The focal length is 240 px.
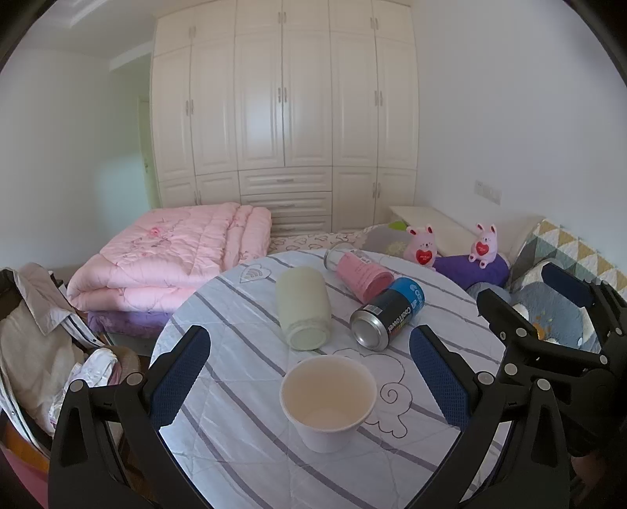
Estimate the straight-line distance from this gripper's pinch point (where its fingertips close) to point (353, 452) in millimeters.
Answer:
167

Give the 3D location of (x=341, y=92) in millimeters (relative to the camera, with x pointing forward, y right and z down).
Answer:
(1611, 272, -1332)

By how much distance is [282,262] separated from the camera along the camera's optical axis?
51.4 centimetres

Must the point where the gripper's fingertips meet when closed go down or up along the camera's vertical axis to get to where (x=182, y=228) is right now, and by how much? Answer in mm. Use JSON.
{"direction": "up", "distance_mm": 192}

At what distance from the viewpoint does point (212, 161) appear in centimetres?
178.6

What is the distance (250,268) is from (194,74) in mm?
1970

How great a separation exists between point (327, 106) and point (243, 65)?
0.792 metres

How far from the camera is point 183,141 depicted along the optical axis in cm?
167.4

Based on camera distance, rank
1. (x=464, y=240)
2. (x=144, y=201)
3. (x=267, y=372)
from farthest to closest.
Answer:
1. (x=144, y=201)
2. (x=464, y=240)
3. (x=267, y=372)

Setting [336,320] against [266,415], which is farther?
[336,320]

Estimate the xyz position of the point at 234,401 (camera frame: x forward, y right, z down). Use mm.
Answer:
(229, -83, 162)

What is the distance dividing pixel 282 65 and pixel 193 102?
30.76 inches

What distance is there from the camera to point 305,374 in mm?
183

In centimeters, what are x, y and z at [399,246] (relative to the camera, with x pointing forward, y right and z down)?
(118.7, 47.4, -6.0)

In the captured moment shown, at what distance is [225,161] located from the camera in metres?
1.797

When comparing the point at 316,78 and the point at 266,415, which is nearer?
the point at 266,415

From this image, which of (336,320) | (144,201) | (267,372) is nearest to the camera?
(267,372)

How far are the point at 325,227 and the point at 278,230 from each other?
0.417 metres

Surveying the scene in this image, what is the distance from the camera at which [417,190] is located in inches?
77.07

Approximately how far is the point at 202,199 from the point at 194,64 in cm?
123.4

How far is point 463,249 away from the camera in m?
1.061

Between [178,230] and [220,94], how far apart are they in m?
1.249

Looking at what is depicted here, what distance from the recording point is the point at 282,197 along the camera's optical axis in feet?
6.489

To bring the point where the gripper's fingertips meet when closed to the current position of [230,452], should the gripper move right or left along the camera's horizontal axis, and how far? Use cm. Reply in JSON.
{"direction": "left", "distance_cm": 7.7}

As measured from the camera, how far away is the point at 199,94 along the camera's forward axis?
1499mm

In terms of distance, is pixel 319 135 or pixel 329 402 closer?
pixel 329 402

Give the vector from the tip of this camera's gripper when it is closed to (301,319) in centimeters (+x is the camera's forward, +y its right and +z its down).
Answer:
(15.4, -0.8, 4.0)
